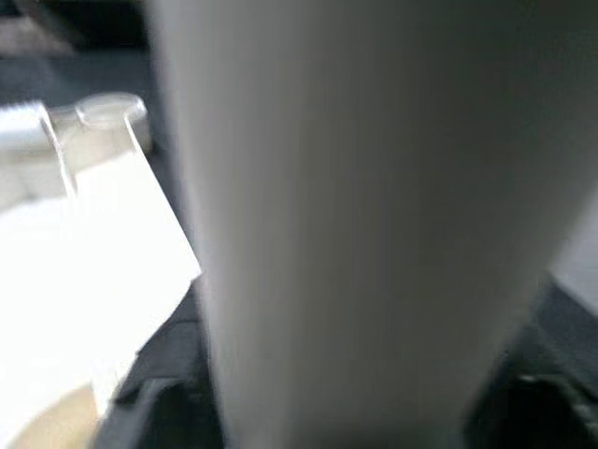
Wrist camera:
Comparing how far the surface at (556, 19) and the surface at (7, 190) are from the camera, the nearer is the surface at (556, 19).
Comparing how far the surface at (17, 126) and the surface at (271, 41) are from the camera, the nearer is the surface at (271, 41).
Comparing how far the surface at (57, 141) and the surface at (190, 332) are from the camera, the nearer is the surface at (190, 332).
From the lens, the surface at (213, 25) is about 4.8 cm away.
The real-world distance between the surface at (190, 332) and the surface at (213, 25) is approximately 4.8 cm.
